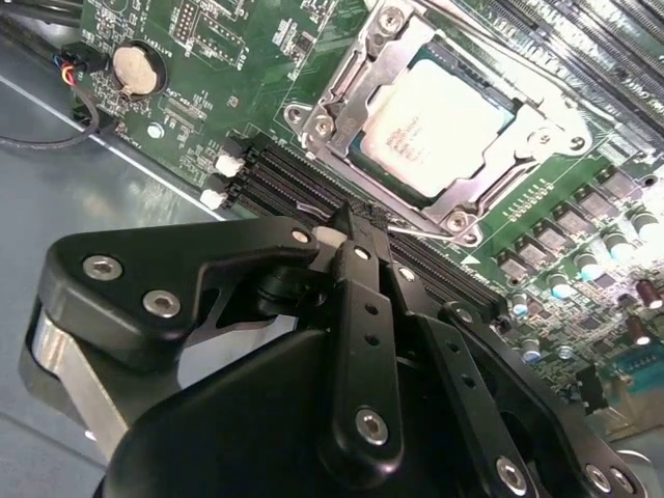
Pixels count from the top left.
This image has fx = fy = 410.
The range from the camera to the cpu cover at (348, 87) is 154 mm.
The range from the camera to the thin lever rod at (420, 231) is 188 mm.
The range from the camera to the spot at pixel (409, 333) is 102 mm.
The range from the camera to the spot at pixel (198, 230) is 91 mm.
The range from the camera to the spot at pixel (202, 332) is 93 mm.
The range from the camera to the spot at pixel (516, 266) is 179 mm.
